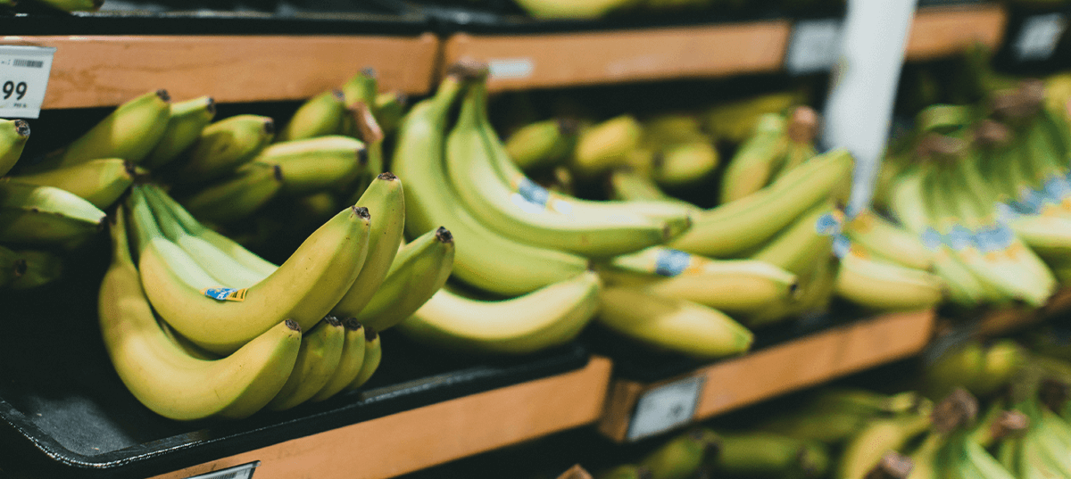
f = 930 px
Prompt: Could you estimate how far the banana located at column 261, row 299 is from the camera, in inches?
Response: 27.7 in

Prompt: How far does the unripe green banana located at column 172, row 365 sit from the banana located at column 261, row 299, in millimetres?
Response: 92 mm

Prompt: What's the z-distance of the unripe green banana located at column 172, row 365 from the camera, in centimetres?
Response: 72.1 cm

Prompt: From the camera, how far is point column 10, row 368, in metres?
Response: 0.742 m

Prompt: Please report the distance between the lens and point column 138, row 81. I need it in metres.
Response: 0.852 m

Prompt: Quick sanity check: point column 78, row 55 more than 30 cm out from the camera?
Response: yes

